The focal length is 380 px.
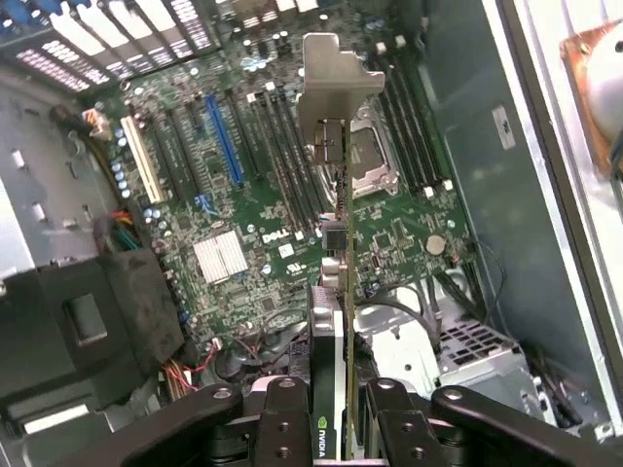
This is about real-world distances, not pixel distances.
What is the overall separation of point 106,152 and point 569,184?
0.397m

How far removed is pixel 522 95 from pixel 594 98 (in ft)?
0.752

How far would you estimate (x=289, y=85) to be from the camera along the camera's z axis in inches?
15.00

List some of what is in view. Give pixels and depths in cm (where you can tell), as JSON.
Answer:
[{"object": "gpu", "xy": [327, 330], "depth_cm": 13.4}, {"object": "bracket", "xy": [336, 88]}]

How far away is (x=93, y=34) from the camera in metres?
0.292

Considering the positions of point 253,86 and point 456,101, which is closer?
point 456,101

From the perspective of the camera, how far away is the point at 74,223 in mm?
299

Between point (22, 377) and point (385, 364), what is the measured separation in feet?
0.845

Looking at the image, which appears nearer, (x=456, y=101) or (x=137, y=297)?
(x=137, y=297)

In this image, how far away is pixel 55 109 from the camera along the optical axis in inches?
12.43

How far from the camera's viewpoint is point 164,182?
373 millimetres

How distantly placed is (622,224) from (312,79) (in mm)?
456

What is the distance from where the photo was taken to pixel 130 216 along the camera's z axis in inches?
14.14

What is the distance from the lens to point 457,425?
0.307 feet

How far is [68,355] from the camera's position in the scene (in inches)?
9.53

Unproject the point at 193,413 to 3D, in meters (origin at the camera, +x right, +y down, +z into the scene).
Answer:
(-0.027, 0.041, 0.089)

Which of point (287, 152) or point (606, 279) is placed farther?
point (606, 279)

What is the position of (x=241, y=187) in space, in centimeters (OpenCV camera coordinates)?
(-6.9, -5.1, 38.4)
